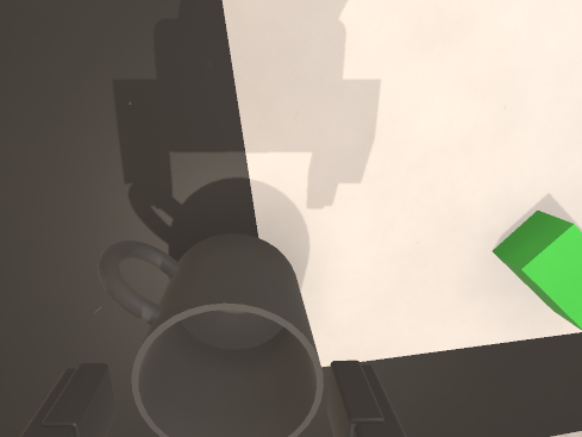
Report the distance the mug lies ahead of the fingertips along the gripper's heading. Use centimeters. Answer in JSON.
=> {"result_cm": 11.5}
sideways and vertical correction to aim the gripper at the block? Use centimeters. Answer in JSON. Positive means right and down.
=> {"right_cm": 19.0, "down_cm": -0.4}
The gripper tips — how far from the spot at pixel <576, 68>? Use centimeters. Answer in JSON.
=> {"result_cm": 25.0}
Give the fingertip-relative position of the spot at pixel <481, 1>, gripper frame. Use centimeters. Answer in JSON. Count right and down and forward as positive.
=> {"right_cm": 12.8, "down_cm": -13.8, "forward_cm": 12.7}
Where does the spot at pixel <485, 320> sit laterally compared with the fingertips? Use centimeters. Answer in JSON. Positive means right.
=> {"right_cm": 17.1}
